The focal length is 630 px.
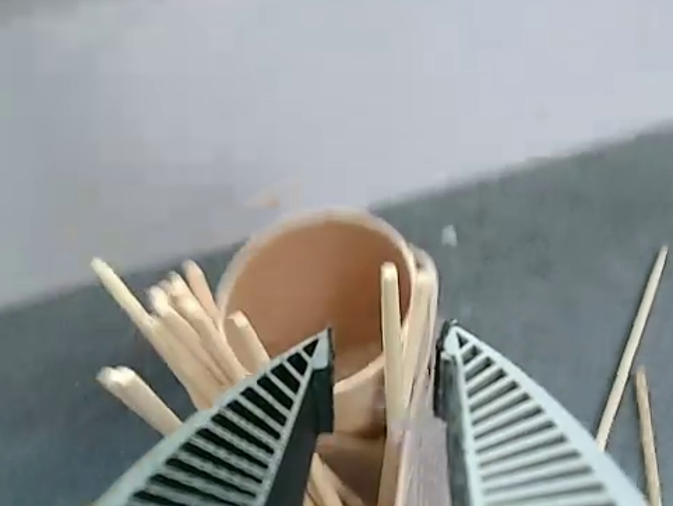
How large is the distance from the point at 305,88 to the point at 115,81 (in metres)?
0.13

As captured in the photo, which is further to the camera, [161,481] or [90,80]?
[90,80]

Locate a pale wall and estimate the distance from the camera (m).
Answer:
(370, 56), 0.449 m

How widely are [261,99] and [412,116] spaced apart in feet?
0.39

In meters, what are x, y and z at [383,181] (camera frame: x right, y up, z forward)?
(0.040, 0.061, 0.534)

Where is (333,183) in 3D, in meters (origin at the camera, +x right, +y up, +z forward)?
(-0.003, 0.058, 0.529)

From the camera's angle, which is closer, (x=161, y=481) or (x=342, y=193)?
(x=161, y=481)

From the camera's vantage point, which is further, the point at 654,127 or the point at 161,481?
the point at 654,127

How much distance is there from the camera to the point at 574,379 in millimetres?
379

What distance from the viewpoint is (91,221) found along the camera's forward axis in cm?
51.9

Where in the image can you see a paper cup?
(307, 280)

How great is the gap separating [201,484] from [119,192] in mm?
445

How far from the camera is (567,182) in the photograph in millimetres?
473

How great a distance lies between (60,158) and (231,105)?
13.0 cm

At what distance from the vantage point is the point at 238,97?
1.501 ft

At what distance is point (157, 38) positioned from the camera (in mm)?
414

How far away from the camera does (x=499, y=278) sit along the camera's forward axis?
43.9cm

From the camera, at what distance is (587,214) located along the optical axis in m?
0.45

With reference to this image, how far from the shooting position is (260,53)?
435mm
